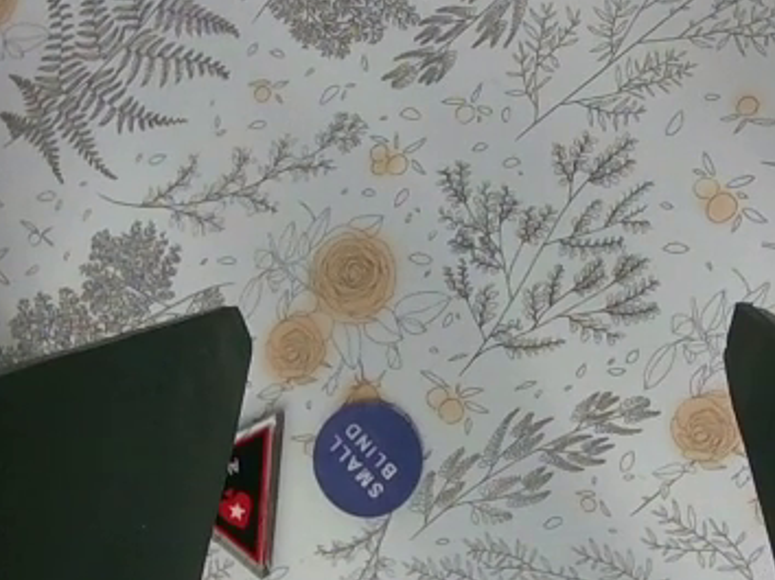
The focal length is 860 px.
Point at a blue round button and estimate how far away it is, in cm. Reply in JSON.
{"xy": [371, 445], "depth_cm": 36.2}
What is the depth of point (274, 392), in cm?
37.6
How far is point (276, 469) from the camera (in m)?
0.370
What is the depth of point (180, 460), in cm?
11.8
